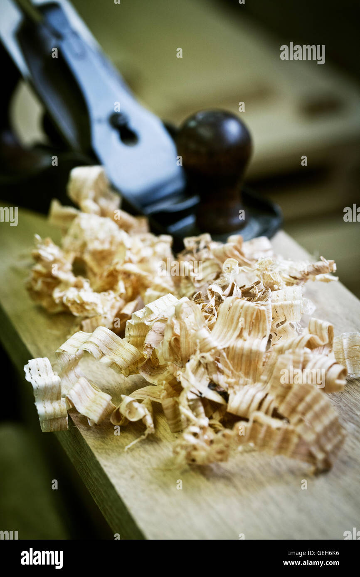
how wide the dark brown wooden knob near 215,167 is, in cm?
My estimate is 3.5 centimeters.
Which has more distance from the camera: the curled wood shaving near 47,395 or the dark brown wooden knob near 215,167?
My answer is the dark brown wooden knob.
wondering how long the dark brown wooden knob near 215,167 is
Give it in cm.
close to 7.0 centimeters
